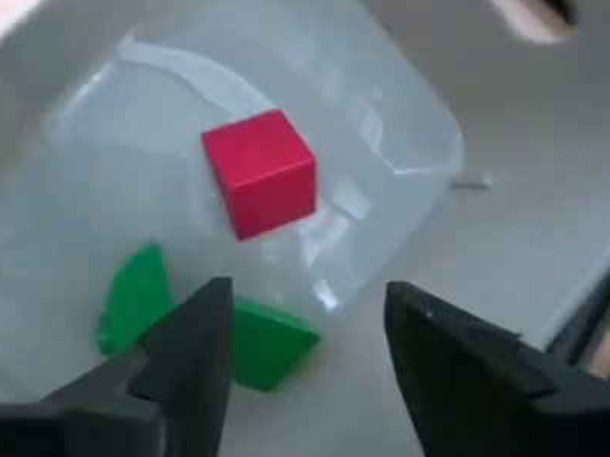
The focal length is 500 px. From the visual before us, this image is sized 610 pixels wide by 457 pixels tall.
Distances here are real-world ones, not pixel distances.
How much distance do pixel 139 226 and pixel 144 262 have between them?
1.5 centimetres

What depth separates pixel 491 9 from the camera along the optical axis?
0.150 metres

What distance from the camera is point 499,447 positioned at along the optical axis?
65mm

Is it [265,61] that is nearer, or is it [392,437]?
[392,437]

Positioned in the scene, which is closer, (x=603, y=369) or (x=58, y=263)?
(x=58, y=263)

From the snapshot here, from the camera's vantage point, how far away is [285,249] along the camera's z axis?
181mm

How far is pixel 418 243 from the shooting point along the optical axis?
194 mm

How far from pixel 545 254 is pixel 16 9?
178mm

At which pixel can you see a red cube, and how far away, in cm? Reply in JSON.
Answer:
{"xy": [259, 168], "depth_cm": 15.7}

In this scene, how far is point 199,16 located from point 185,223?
0.239 feet

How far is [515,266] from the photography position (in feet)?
0.482

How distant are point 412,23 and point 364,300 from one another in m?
0.101

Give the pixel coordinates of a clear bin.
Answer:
(566,228)

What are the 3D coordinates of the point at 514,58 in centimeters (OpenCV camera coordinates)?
(6.5, -5.3, 15.9)

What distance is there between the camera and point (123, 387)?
6.1cm

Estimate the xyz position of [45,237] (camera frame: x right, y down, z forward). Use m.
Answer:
(-0.086, 0.003, 0.158)

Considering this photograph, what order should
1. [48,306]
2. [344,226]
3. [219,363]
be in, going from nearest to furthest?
[219,363] < [48,306] < [344,226]

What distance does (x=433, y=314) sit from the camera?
3.42 inches

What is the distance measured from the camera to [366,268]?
19.2 centimetres
